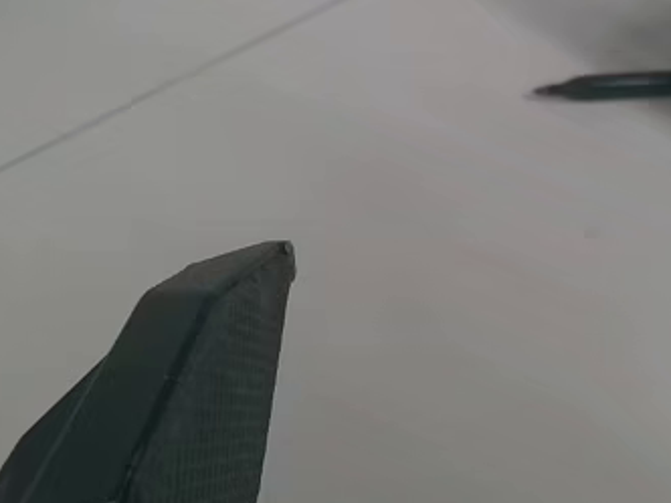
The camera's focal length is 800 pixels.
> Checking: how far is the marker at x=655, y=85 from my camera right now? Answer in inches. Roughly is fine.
around 12 in
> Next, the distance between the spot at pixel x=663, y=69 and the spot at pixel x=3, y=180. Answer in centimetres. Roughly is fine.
around 25 cm
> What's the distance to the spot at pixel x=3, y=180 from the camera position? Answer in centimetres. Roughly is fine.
around 27 cm
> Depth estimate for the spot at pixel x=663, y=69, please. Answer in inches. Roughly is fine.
around 12 in
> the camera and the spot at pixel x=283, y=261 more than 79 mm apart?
yes
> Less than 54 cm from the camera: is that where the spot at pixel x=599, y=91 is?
yes
